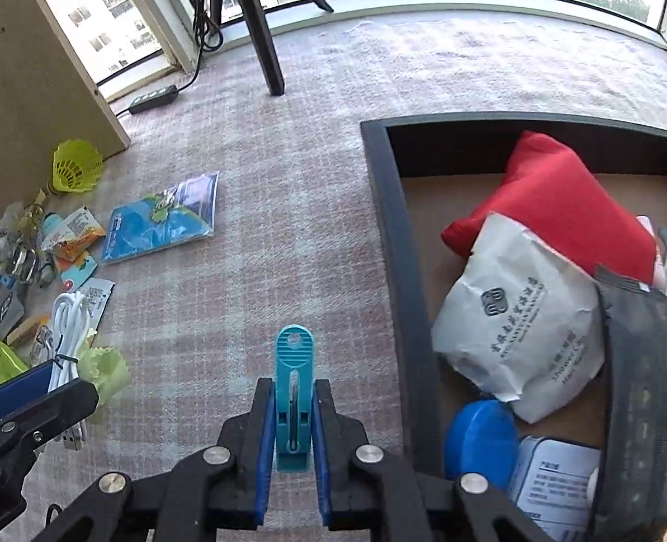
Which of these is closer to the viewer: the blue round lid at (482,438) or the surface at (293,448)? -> The surface at (293,448).
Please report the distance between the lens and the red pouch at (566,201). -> 0.150 metres.
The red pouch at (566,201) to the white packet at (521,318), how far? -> 0.071 metres.
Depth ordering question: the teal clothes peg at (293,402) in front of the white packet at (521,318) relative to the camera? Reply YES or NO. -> YES.
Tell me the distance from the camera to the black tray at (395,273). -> 0.146 metres.
